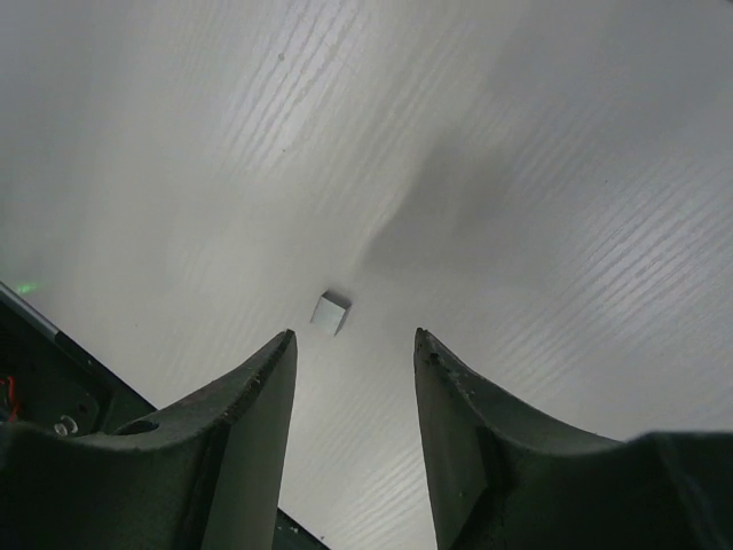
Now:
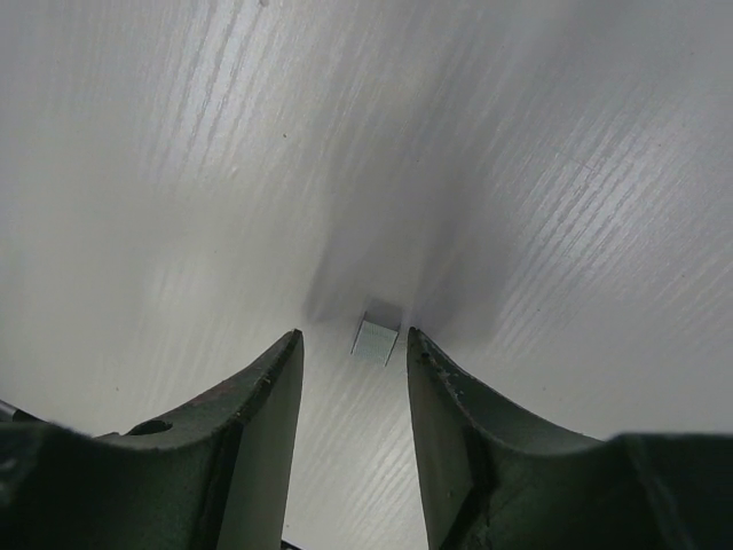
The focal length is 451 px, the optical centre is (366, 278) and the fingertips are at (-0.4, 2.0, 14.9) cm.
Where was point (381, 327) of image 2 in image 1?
[333, 303]
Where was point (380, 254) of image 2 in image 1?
[339, 248]
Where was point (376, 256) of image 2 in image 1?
[335, 248]
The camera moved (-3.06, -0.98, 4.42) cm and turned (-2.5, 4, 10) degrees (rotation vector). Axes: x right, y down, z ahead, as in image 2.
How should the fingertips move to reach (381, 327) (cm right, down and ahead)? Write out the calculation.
Match in image 1: (333, 303)
Lens distortion: small
Without the rotation = (333, 303) rotated by (2.5, -4, -10) degrees = (305, 292)
Disparity in x = 305 − 381 = -76 px
Pixels from centre = 305 − 366 = -61 px
Depth = (focal length × move right − pixels from centre × move ahead) / disparity = (451 × (-3.06) − (-61) × 4.42) / (-76) = (-1380.06 − (-269.62)) / (-76) = -1110.44 / (-76) = 14.6 cm
Right of the camera = (x − centre x) × depth / focal length = (381 − 366) × 14.6 / 451 = 0.5 cm
Down from the camera = (y − centre y) × depth / focal length = (327 − 278) × 14.6 / 451 = 1.6 cm
From the fingertips = (right, down, depth) − fingertips = (0.5, 1.6, 14.6) − (-0.4, 2.0, 14.9) = (0.9, -0.4, -0.3) cm
If I closed now, would that point be between the fingertips? yes
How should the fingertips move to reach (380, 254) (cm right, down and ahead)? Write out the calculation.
Match in image 1: (339, 248)
Lens distortion: small
Without the rotation = (339, 248) rotated by (2.5, -4, -10) degrees = (301, 236)
Disparity in x = 301 − 380 = -79 px
Pixels from centre = 301 − 366 = -65 px
Depth = (focal length × move right − pixels from centre × move ahead) / disparity = (451 × (-3.06) − (-65) × 4.42) / (-79) = (-1380.06 − (-287.3)) / (-79) = -1092.76 / (-79) = 13.8 cm
Right of the camera = (x − centre x) × depth / focal length = (380 − 366) × 13.8 / 451 = 0.4 cm
Down from the camera = (y − centre y) × depth / focal length = (254 − 278) × 13.8 / 451 = -0.7 cm
From the fingertips = (right, down, depth) − fingertips = (0.4, -0.7, 13.8) − (-0.4, 2.0, 14.9) = (0.8, -2.7, -1.1) cm
If I closed now, would that point be between the fingertips? no
